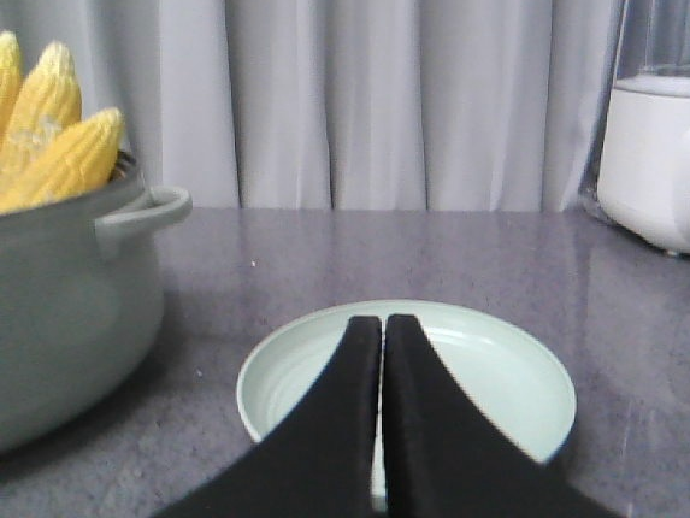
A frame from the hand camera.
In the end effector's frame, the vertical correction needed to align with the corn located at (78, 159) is 4 centimeters down.
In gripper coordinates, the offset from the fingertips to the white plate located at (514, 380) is 8 centimeters to the right, 17 centimeters down and 21 centimeters forward.
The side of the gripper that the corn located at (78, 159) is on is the left.
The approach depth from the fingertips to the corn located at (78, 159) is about 28 centimeters.
